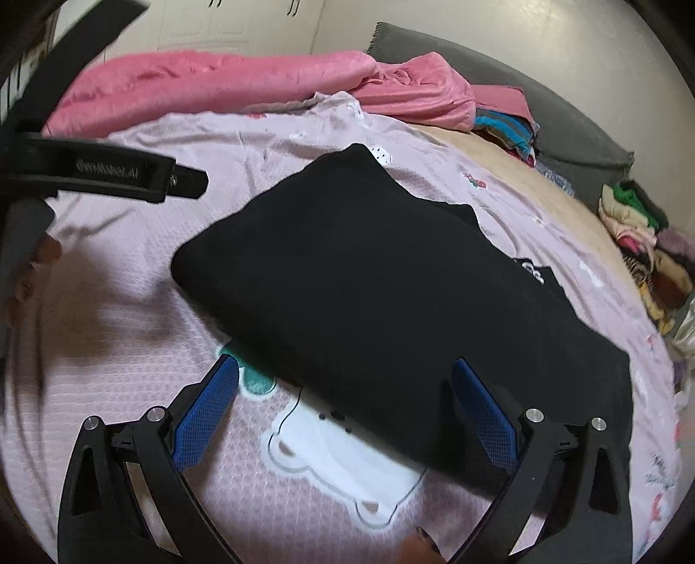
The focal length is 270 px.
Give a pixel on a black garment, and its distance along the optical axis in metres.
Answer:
(382,286), 0.155 metres

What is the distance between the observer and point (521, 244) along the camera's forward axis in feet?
0.983

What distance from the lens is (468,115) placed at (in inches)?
39.05

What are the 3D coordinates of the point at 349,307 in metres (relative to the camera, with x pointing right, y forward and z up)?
(0.003, 0.140, -0.012)

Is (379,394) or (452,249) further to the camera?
(452,249)

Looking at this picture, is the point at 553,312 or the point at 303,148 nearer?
the point at 553,312

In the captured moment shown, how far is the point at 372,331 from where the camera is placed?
13.4 cm

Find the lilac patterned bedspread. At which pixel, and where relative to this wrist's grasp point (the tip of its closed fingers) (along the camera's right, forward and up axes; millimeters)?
(143, 391), offset (-100, -34, -16)

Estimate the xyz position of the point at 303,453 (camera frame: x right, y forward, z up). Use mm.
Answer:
(-19, 101, -75)

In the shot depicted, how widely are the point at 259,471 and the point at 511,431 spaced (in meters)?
0.098

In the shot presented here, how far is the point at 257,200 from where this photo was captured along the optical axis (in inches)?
7.43

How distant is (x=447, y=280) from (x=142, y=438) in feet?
0.592

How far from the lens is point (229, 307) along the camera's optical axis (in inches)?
5.12

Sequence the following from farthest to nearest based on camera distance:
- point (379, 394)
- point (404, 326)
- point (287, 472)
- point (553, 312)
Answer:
point (553, 312) → point (404, 326) → point (379, 394) → point (287, 472)

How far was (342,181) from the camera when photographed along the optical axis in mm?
225

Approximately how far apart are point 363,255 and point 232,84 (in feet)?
1.533

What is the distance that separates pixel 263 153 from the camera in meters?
0.270

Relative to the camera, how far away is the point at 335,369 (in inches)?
4.75

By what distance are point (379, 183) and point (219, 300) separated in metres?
0.182
